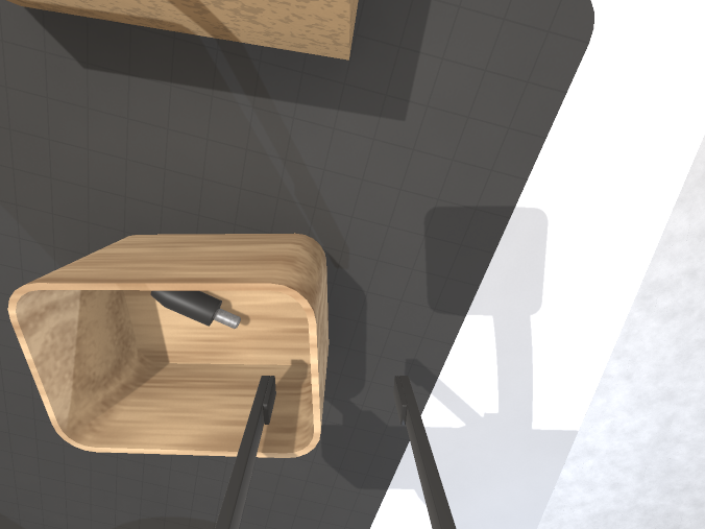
**how far left or right do the fingers have to go to be in line with the tray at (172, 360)
Tell me briefly.**
78 mm left, roughly.

**what's the forward distance to the tray from the fingertips along the gripper's pointing direction
Tell me briefly.**
Roughly 24 mm.

**Determine the displacement, expressed in the gripper frame, that brings the fingertips to the plug. Tell me briefly.**
Travel 57 mm left, 28 mm up and 12 mm forward.

**What move in the plane at right angles to the fingers makes the tool tip face the point at (597, 193) head-on? Tell me briefly.**
Go 100 mm right and 74 mm up.

